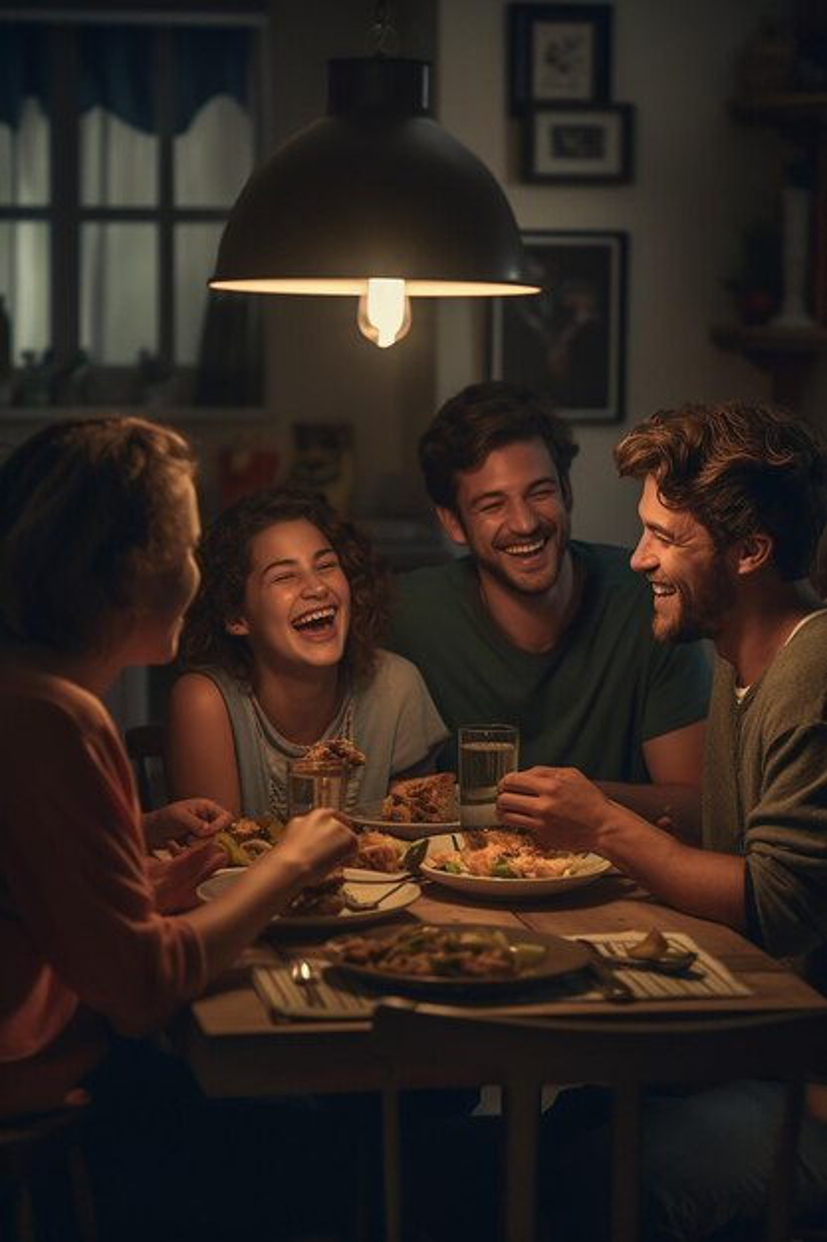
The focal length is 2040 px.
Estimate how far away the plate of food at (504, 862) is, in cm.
232.0
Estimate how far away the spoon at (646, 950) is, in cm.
200.6
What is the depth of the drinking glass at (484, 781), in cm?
245.9
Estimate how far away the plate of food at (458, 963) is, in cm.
192.4
